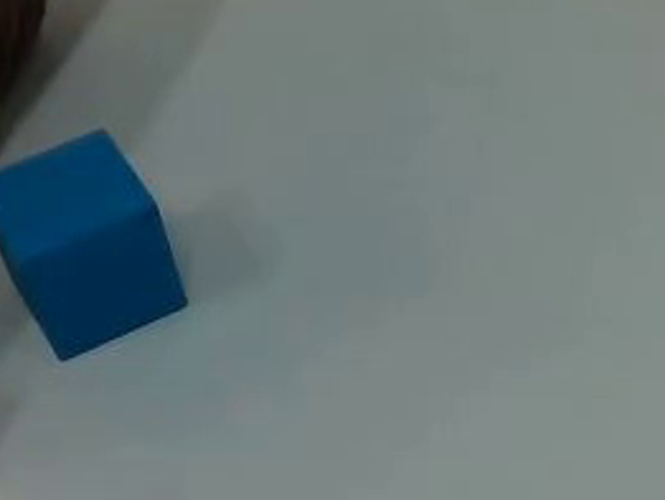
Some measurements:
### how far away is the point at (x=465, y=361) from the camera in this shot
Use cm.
Approx. 53.2 cm

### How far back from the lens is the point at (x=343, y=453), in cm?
Approx. 50.9 cm

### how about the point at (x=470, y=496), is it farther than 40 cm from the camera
Yes

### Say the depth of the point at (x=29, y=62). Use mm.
Approx. 687 mm

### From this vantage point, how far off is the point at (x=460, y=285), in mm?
Approx. 559 mm

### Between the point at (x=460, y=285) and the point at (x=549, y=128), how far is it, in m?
Approx. 0.094 m

